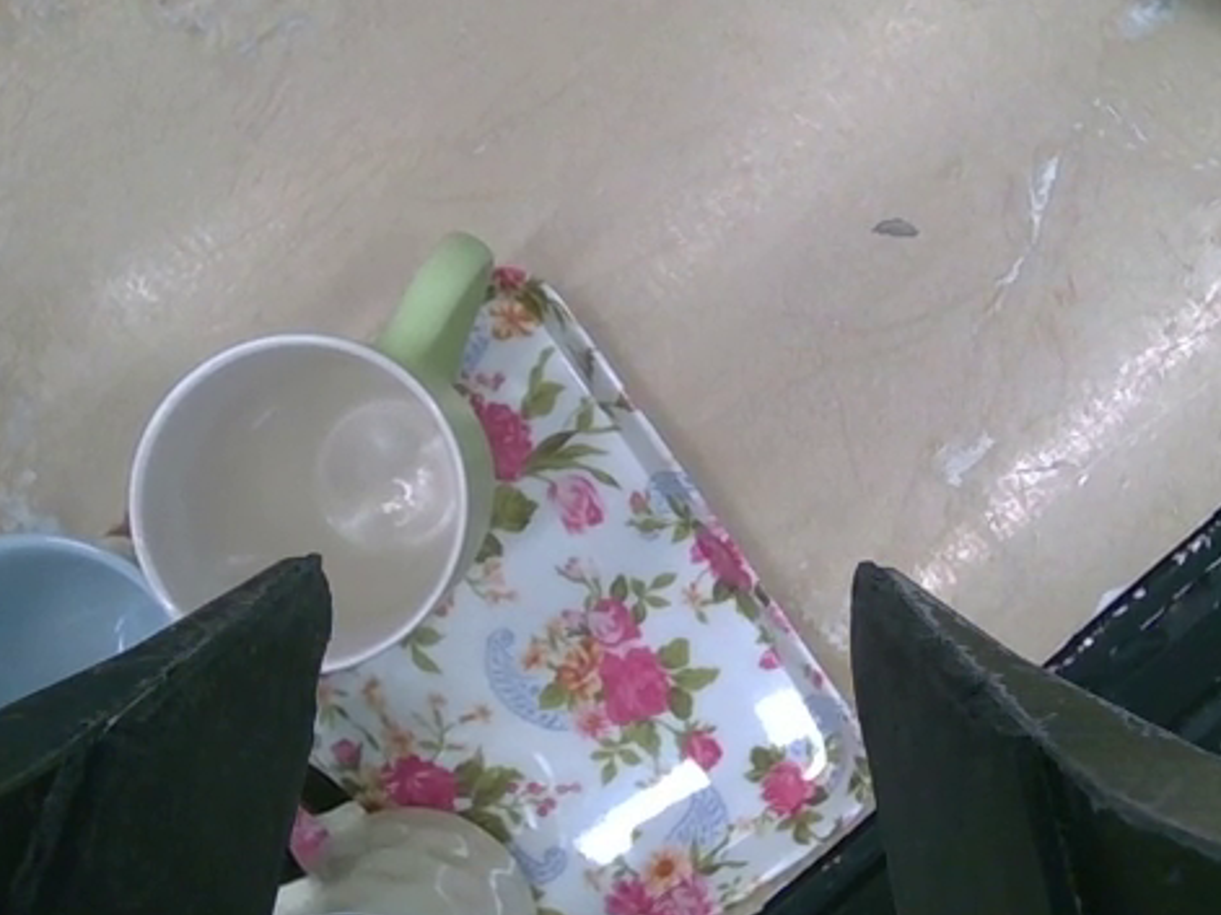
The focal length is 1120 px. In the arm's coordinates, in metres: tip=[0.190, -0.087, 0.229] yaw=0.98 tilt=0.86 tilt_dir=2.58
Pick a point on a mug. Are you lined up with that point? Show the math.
Mug: at (312, 452)
Where the gripper would land if lowered vertically: (636, 486)
Error right in the image ~ -0.079 m
Error up in the image ~ 0.012 m
Image right, in the arm's axes = (cos(yaw), sin(yaw)) = (cos(0.98), sin(0.98)) = (0.557, 0.830)
Image up, in the arm's axes = (-sin(yaw), cos(yaw)) = (-0.830, 0.557)
Move = error right * image right + error up * image up = -0.079 * (0.557, 0.830) + 0.012 * (-0.830, 0.557) = (-0.054, -0.059) m
New position = tip + move = (0.190, -0.087) + (-0.054, -0.059) = (0.136, -0.146) m
Length of the move = sqrt((-0.054)**2 + (-0.059)**2) = 0.080 m
Lined up (within 0.02 m)? 0.080 >= 0.02, so no
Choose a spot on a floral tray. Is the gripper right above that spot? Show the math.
Floral tray: at (602, 706)
Where the gripper would land if lowered vertically: (636, 486)
Error right in the image ~ -0.011 m
Error up in the image ~ -0.072 m
Image right, in the arm's axes = (cos(yaw), sin(yaw)) = (cos(0.98), sin(0.98)) = (0.557, 0.830)
Image up, in the arm's axes = (-sin(yaw), cos(yaw)) = (-0.830, 0.557)
Move = error right * image right + error up * image up = -0.011 * (0.557, 0.830) + (-0.072) * (-0.830, 0.557) = (0.054, -0.049) m
New position = tip + move = (0.190, -0.087) + (0.054, -0.049) = (0.244, -0.136) m
Length of the move = sqrt(0.054**2 + (-0.049)**2) = 0.073 m
Lined up (within 0.02 m)? 0.073 >= 0.02, so no
